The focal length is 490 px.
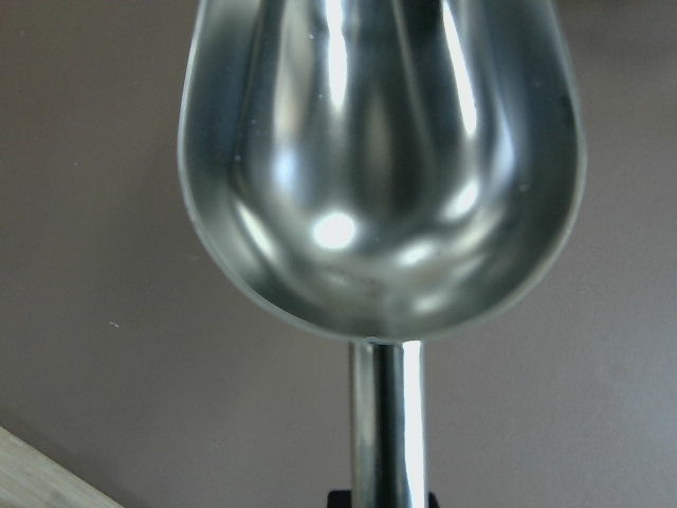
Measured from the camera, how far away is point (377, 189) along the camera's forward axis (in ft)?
0.432

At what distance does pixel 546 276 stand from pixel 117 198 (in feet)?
0.856

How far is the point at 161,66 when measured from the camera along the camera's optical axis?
0.284 m

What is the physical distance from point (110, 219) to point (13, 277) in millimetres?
68

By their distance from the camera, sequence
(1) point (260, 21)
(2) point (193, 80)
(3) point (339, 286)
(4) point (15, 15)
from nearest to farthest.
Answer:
(3) point (339, 286)
(1) point (260, 21)
(2) point (193, 80)
(4) point (15, 15)

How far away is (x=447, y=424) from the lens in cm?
30.2

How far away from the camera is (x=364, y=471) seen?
11.4 centimetres

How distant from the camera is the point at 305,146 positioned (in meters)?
0.136

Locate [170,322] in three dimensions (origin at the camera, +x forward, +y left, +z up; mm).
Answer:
(295, 102, -42)

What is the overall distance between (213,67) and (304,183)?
6.2 centimetres

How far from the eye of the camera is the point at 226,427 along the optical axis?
29.9 cm

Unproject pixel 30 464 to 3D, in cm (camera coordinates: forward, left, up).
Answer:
(28.6, 18.2, -12.5)

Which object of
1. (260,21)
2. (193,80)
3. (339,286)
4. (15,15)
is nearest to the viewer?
(339,286)

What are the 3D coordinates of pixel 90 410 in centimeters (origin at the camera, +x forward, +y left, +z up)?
(29.7, 15.2, -9.6)

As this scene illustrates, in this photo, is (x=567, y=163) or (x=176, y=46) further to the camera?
(x=176, y=46)

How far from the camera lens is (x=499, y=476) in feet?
1.001

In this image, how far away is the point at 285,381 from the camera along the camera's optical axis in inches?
11.75

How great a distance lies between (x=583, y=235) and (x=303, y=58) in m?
0.225

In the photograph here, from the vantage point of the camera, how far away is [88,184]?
0.288 metres

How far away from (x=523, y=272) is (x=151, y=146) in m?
0.232

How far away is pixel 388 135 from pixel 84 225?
0.744 feet
